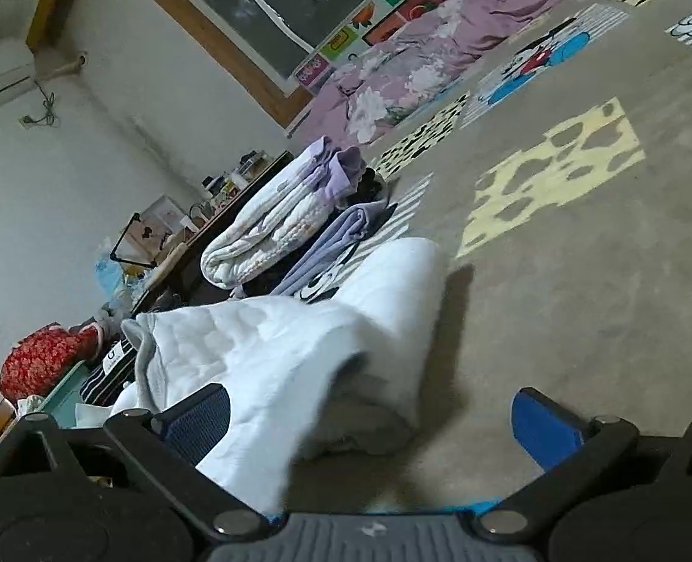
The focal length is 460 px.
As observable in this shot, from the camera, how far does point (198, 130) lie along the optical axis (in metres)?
2.14

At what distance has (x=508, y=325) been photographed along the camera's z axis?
197 millimetres

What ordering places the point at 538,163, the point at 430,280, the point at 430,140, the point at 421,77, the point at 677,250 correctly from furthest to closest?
the point at 421,77 > the point at 430,140 > the point at 538,163 > the point at 430,280 > the point at 677,250

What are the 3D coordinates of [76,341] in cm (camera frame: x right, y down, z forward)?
(-85.8, 18.8, 125.7)

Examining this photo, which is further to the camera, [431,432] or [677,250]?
[431,432]

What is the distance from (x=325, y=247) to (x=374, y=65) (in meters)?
1.14

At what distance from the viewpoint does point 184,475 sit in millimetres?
68

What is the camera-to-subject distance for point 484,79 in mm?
805

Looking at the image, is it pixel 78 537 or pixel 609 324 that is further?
pixel 609 324

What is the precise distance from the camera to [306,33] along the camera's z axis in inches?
65.18

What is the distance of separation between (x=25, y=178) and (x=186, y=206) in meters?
0.90

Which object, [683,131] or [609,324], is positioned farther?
[683,131]

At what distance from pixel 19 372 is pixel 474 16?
177.8 centimetres

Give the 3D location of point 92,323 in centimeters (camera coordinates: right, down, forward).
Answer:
(-86.9, 14.3, 138.1)

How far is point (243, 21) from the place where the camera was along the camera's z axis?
173.0 centimetres

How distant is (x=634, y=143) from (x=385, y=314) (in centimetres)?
17.7

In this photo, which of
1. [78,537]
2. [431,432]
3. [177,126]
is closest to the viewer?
[78,537]

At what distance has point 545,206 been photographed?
250 mm

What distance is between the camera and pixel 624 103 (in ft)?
0.86

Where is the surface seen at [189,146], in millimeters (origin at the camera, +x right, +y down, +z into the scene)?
(-824, -704, 2219)

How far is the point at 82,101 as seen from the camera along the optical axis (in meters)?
2.10

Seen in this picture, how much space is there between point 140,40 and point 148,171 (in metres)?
0.72

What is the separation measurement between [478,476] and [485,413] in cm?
2.9
